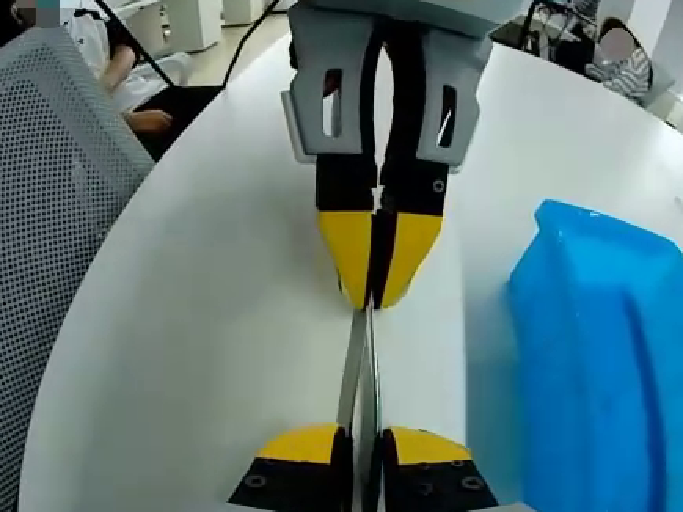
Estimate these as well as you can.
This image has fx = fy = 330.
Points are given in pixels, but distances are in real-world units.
The vector from pixel (x=581, y=95) to pixel (x=479, y=285) has a length of 532 millimetres.
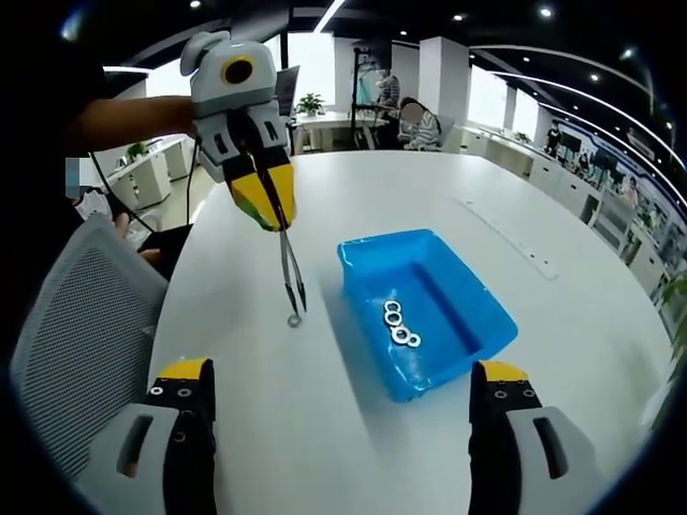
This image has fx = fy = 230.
The vector from pixel (x=454, y=246) to pixel (x=157, y=294) has a length of 457 millimetres.
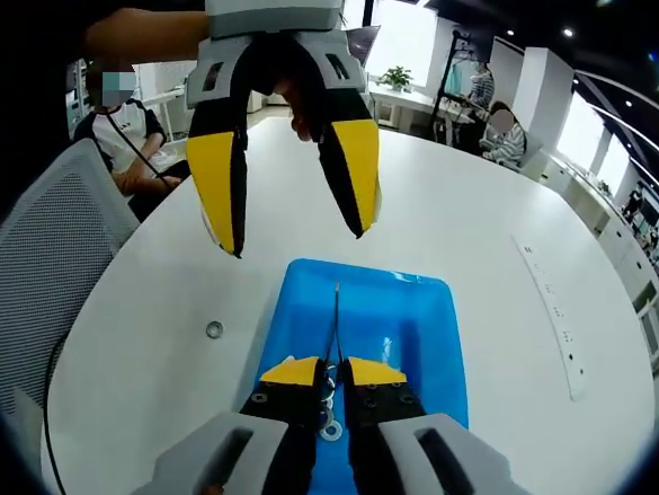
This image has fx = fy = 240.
The vector from pixel (x=226, y=97) to pixel (x=486, y=390) has a length of 275 millimetres.
